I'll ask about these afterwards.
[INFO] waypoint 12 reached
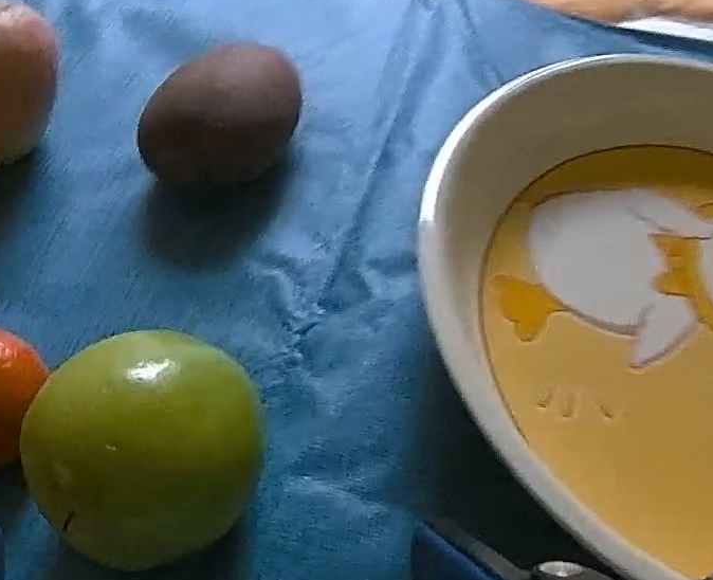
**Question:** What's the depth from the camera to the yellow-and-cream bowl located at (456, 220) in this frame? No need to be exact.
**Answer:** 21 centimetres.

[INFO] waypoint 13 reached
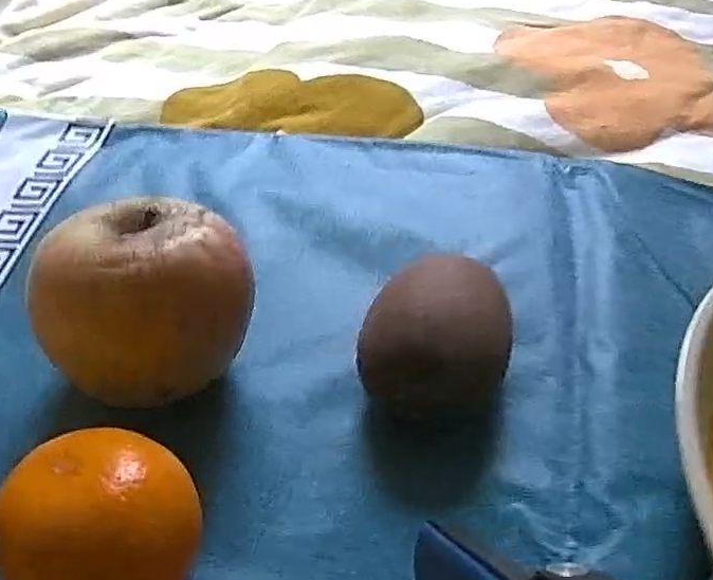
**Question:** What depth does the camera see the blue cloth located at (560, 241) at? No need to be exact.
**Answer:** 32 centimetres.

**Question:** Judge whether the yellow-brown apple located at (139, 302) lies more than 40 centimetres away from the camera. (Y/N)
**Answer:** N.

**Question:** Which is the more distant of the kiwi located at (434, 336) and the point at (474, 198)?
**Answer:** The point at (474, 198).

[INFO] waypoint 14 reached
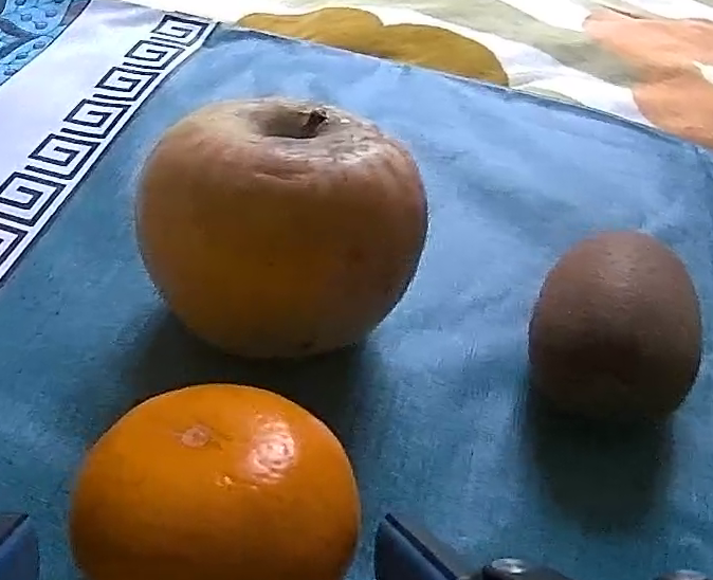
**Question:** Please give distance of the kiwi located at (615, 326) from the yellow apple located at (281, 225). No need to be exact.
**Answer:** 9 centimetres.

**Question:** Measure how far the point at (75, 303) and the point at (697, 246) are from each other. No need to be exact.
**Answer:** 21 centimetres.

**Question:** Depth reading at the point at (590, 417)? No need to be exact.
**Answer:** 20 centimetres.

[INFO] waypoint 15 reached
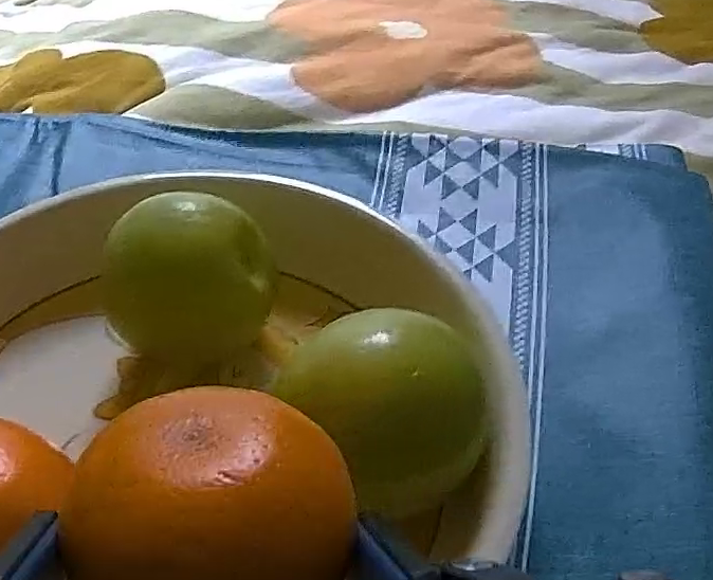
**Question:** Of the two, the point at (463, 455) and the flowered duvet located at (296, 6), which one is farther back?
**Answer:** The flowered duvet located at (296, 6).

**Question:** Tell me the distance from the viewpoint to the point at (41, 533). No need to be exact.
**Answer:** 11 centimetres.

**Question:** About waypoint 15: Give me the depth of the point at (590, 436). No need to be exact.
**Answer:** 22 centimetres.

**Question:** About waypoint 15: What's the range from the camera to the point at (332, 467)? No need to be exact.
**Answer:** 13 centimetres.

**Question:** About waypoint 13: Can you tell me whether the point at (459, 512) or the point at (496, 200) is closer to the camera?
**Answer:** The point at (459, 512).

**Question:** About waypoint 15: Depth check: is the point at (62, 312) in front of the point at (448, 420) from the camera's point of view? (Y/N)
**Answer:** N.

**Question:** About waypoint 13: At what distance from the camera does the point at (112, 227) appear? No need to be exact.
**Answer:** 24 centimetres.

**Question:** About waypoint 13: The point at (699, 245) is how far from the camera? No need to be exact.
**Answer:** 32 centimetres.

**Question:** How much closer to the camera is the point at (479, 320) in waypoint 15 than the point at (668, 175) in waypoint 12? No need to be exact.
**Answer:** 4 centimetres.

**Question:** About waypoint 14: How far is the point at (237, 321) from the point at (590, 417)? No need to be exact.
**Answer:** 9 centimetres.

